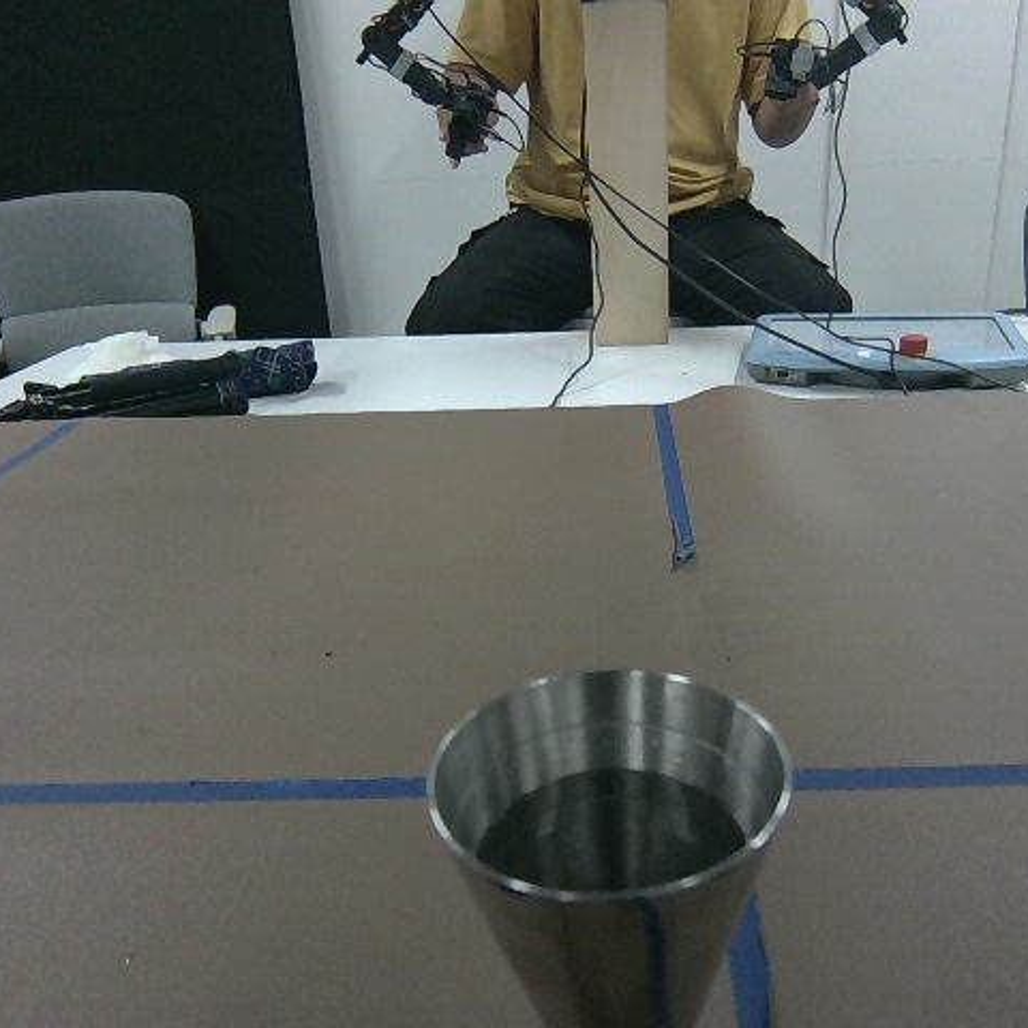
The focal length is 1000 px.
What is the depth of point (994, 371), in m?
1.018
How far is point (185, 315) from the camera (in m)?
2.246
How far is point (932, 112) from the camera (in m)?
2.375
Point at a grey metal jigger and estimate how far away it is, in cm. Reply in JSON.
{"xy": [609, 804], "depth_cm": 15.0}
